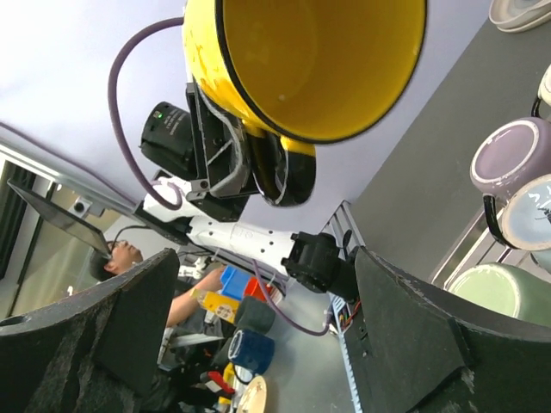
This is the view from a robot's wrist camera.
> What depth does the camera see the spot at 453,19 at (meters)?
Roughly 0.679 m.
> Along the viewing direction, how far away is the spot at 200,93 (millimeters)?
That's 248 mm.
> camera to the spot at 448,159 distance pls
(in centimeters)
It's roughly 55.4 cm from the lens.
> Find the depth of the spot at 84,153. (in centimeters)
Close to 80.8 cm.
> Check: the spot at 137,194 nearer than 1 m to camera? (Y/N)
Y.
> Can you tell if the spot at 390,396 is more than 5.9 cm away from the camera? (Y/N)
Y.
